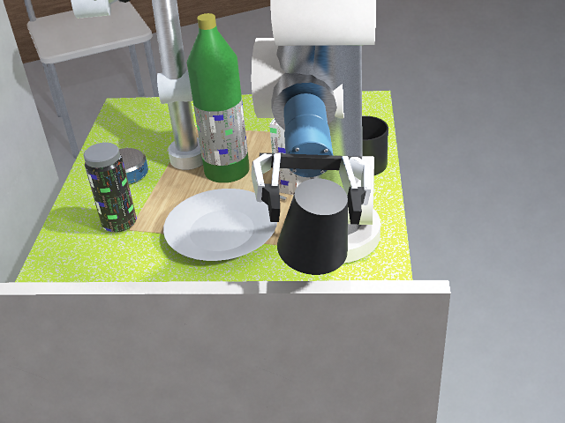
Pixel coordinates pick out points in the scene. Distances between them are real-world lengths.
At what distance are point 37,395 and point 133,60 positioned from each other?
2536 millimetres

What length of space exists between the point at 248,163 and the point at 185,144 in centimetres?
12.5

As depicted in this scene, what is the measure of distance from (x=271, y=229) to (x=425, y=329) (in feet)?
1.45

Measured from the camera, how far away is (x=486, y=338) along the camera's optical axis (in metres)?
2.11

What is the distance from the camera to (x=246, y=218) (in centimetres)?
127.5

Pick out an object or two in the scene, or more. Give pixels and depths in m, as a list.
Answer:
- bottle (217,104): 1.265 m
- cup (315,228): 0.749 m

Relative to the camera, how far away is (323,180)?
30.56 inches

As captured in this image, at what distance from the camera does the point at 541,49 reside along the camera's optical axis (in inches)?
138.34

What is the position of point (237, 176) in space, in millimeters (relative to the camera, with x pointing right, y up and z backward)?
(-84, 66, -1369)

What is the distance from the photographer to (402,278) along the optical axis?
3.735ft

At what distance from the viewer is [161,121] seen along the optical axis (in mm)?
1568

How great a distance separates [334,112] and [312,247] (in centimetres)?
24.2

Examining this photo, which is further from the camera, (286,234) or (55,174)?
(55,174)

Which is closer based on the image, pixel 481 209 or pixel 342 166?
pixel 342 166

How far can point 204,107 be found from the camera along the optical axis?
50.13 inches

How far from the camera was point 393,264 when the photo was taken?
3.823 feet

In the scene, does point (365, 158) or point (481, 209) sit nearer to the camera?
point (365, 158)

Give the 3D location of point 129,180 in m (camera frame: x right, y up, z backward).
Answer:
(-0.291, 0.059, -1.378)
